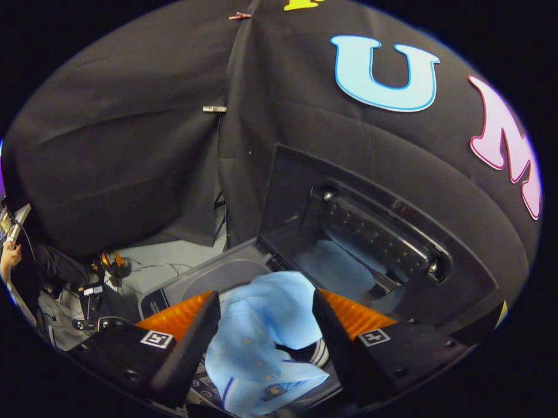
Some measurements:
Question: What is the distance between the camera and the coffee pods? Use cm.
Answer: no coffee pods visible

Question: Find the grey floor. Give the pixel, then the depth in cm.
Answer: (164, 258), 102.1cm

